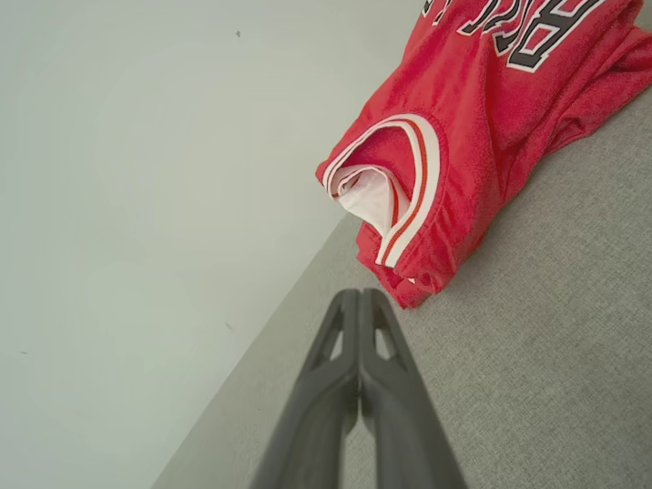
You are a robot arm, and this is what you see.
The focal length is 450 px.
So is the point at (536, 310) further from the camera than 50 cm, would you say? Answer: nope
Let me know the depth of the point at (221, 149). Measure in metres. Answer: That's 0.613 m.
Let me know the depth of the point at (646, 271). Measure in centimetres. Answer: I'd estimate 16.0 cm.
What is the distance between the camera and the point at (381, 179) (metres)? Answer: 0.313 m.
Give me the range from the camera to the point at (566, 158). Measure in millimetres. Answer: 231 mm from the camera.
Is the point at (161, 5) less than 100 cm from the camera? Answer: yep
